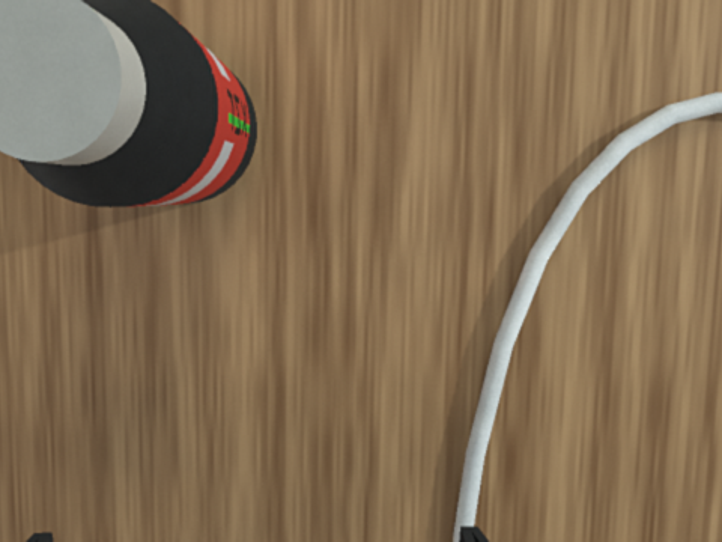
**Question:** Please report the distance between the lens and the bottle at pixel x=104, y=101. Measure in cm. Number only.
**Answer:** 11.5

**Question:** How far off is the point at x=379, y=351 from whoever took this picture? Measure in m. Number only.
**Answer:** 0.217

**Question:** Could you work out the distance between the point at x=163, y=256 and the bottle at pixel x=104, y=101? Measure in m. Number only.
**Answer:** 0.104

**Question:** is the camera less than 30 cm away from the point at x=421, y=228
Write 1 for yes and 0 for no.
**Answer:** 1

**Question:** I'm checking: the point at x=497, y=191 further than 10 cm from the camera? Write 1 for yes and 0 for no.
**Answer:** 1

